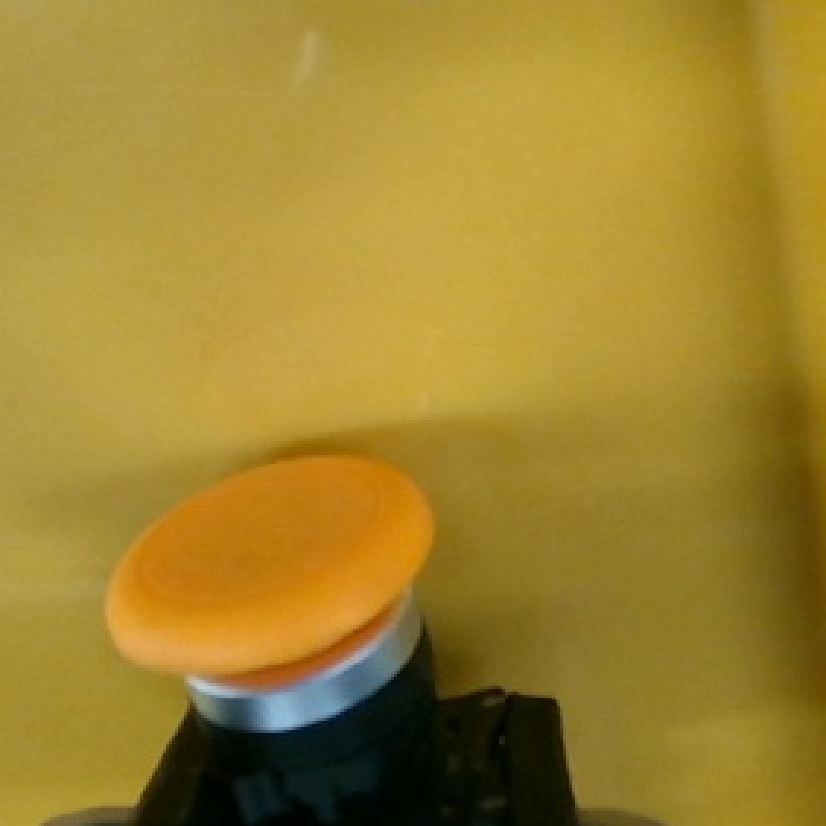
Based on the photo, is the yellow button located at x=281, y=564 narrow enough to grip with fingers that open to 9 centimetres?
Yep.

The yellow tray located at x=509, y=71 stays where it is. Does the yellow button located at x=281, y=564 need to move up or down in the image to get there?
up

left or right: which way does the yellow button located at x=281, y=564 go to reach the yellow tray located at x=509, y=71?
right

